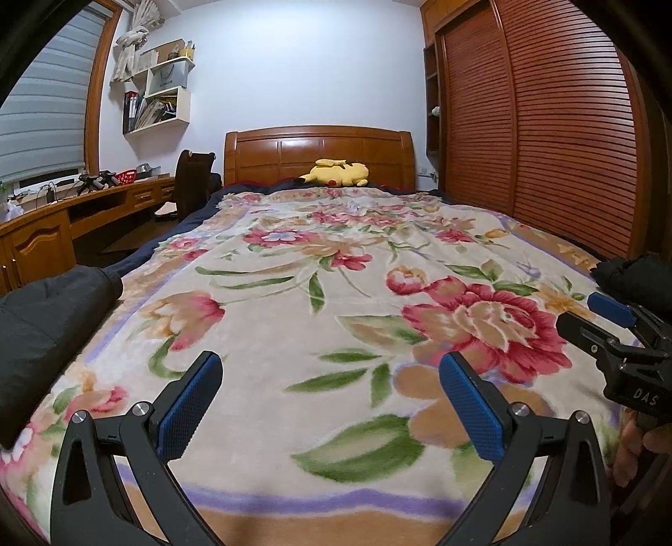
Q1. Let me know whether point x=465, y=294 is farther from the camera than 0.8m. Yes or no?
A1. No.

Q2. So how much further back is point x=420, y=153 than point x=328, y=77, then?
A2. by 0.299m

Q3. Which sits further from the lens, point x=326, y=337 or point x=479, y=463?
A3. It would be point x=326, y=337.

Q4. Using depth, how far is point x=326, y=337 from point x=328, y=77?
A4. It comes to 2.037m.

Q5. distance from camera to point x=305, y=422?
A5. 0.197m from the camera.

